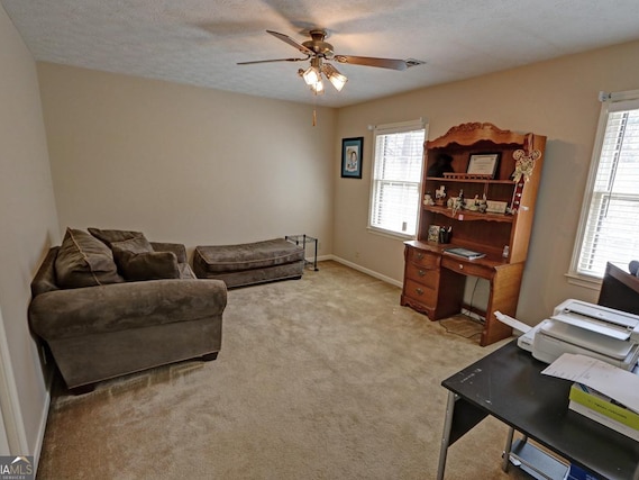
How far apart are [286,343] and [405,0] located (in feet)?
8.40

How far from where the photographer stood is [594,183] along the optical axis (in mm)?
2426

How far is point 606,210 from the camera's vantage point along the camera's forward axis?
7.85 feet

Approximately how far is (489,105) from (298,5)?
2.11 meters

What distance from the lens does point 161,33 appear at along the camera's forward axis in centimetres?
234

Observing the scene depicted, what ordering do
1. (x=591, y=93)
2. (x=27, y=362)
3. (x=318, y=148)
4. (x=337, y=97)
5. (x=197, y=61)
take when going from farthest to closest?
(x=318, y=148) → (x=337, y=97) → (x=197, y=61) → (x=591, y=93) → (x=27, y=362)

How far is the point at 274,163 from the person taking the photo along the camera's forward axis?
4609mm

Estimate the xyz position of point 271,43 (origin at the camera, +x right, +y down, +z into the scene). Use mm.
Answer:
(-374, -1524, 2488)

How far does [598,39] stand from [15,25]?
13.3ft

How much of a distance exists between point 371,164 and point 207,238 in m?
2.46

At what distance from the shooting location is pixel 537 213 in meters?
2.78

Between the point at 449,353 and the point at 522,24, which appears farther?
the point at 449,353

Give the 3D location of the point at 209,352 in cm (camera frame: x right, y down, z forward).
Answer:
(-84, 86, 246)

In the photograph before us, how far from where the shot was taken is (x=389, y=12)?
1941mm

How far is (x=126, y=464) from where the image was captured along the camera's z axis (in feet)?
5.30

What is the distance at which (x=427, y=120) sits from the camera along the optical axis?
3.63m

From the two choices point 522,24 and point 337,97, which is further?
point 337,97

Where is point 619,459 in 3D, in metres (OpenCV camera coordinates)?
(0.83, 0.60, 0.88)

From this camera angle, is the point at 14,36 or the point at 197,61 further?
the point at 197,61

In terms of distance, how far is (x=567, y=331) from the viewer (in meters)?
1.31

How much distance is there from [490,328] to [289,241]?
2.87 m

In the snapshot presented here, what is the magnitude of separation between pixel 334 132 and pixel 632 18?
3.57 meters

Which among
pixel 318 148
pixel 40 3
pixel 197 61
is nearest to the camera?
pixel 40 3
